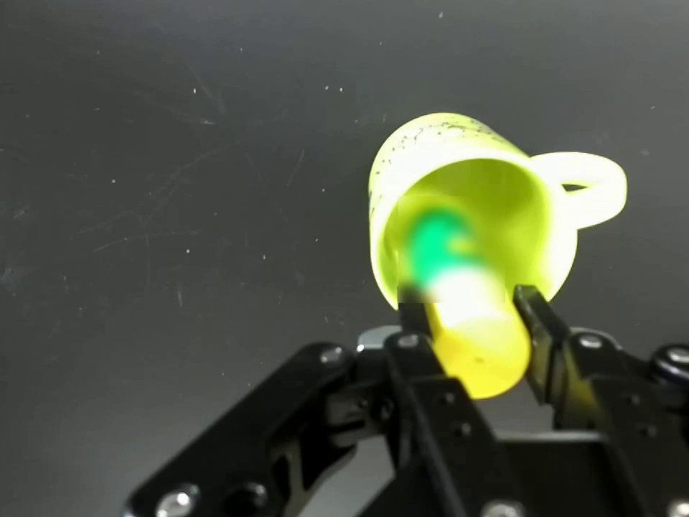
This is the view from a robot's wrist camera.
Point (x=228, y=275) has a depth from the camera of 33.7 centimeters.
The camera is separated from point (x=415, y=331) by 13.4 centimeters.
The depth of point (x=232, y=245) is 32.8 centimeters.
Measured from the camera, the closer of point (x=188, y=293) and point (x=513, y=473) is point (x=513, y=473).
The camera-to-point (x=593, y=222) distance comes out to 22.6 centimeters.
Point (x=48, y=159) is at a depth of 30.8 centimeters.
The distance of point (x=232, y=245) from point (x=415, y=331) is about 21.4 centimeters.
